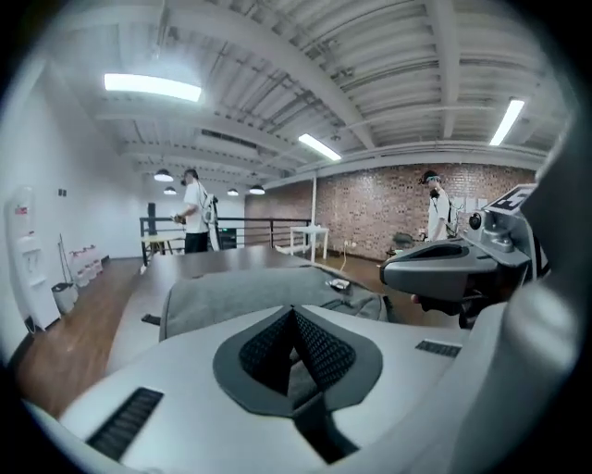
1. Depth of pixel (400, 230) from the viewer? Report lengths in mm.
About 2942 millimetres.
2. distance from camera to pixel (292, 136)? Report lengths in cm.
Roughly 316.9 centimetres from the viewpoint.
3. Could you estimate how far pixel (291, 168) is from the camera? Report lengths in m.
About 4.635 metres.
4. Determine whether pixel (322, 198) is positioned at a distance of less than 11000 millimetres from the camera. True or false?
True
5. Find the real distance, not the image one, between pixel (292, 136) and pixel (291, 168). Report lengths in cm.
About 147.9 centimetres, straight-line.
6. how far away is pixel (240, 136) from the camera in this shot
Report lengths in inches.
That's 101.6 inches.
